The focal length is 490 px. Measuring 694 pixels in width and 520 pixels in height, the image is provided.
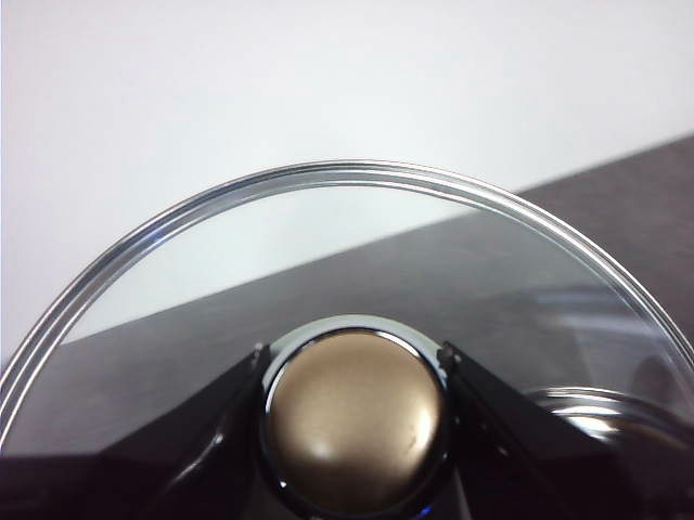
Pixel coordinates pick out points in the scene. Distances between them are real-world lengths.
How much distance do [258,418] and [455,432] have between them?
0.043 metres

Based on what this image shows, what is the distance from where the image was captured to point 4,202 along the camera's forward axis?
66.5 cm

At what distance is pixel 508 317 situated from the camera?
2.133ft

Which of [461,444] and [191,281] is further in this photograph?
[191,281]

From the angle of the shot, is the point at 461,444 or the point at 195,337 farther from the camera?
the point at 195,337

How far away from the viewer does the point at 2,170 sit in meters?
0.643

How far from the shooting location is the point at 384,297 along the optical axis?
732 mm

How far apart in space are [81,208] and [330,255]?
1.224 feet

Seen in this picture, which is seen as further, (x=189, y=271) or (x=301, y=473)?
(x=189, y=271)

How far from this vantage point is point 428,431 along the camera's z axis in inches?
3.78

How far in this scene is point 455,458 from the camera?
0.333 feet

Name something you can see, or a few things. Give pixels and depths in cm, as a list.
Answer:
- lid (326, 249): 82.7 cm

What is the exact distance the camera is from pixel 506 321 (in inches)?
25.43

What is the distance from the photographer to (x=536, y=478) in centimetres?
7.8

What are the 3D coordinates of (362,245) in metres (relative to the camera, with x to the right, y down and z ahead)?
(0.013, -0.026, 0.835)

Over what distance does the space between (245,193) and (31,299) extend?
0.736m

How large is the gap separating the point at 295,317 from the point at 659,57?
0.684m

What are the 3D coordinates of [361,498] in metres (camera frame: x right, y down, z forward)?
(0.001, 0.044, 0.091)
